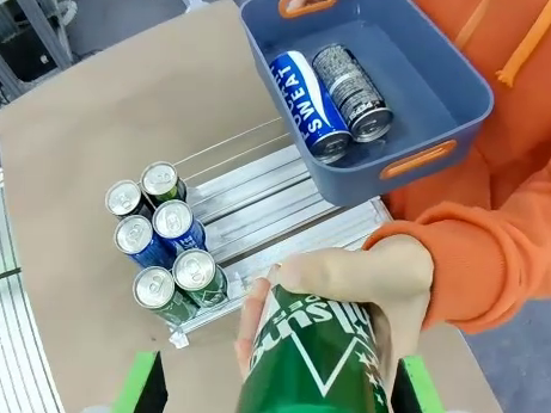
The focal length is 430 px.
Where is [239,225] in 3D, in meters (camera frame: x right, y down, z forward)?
(-0.056, 0.028, 0.664)

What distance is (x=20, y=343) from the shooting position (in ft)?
2.41

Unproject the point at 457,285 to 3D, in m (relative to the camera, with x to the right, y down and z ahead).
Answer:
(0.117, 0.050, 0.257)

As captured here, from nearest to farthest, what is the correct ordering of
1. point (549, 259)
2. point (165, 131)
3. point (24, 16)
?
point (549, 259) < point (165, 131) < point (24, 16)

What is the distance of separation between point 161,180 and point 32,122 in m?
0.45

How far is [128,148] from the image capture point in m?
0.75

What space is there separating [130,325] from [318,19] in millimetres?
517

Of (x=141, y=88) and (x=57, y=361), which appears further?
(x=141, y=88)

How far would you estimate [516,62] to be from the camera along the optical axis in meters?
0.37

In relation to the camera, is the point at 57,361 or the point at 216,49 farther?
the point at 216,49

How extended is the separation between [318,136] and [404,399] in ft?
1.08

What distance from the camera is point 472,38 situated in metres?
0.42

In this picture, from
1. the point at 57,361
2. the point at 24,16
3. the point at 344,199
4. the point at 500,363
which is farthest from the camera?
the point at 24,16

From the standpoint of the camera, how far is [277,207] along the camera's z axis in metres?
0.67

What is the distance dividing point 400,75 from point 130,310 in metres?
0.51

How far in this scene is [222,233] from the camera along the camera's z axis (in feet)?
2.17

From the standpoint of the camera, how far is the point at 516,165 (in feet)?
1.46

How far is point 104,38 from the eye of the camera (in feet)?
6.91

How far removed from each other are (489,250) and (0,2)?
180.4 cm

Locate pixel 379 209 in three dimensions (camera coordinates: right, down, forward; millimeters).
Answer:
(162, 3, 659)

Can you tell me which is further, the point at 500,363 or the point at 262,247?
the point at 500,363

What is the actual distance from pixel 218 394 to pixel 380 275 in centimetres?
43.7

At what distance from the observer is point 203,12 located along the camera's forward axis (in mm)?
889
